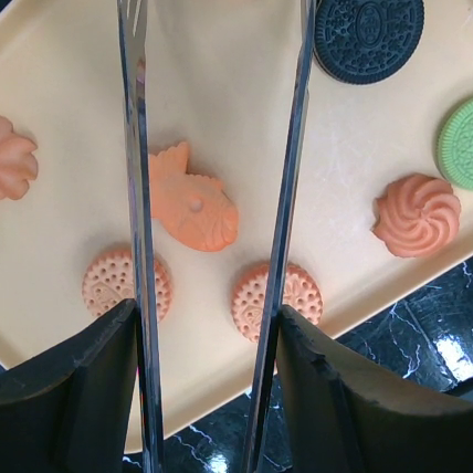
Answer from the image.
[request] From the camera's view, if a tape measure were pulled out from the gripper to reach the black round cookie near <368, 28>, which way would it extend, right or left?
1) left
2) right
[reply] 2
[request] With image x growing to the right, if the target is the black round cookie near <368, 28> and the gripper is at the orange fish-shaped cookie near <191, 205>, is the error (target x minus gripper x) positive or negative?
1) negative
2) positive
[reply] 2
